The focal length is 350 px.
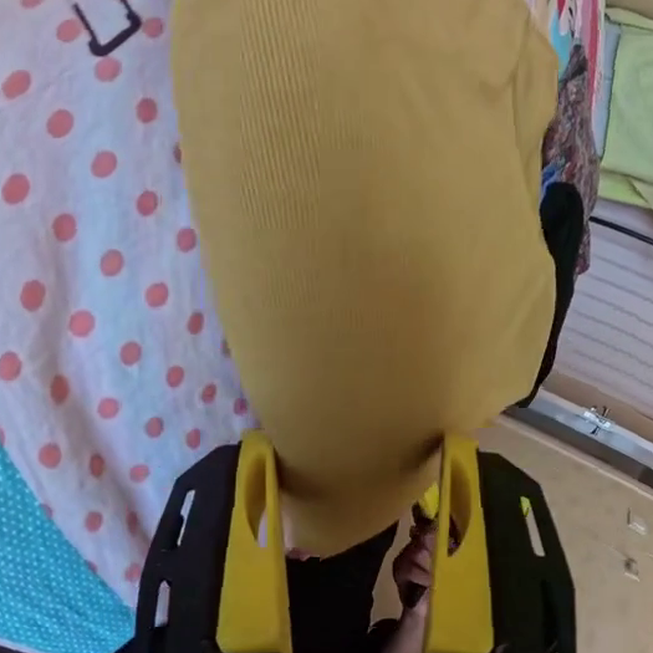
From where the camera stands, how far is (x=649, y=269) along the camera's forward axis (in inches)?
56.90

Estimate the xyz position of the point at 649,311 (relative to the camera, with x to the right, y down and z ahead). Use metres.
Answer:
(1.783, -0.243, 1.490)

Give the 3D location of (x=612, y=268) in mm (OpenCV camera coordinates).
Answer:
(1558, -455, 1601)

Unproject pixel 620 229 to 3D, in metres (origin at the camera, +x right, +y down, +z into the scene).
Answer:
(1.431, -0.620, 1.415)

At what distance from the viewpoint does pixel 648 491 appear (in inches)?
38.29

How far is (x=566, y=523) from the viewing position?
0.864 metres

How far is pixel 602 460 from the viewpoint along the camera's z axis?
3.824 ft

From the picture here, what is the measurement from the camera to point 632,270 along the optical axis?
1.521 metres

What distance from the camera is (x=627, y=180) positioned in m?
1.227

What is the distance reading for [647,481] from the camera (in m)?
1.032

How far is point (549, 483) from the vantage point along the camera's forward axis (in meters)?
1.050

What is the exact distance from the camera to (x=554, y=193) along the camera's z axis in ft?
1.331

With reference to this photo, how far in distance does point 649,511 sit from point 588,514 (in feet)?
1.177
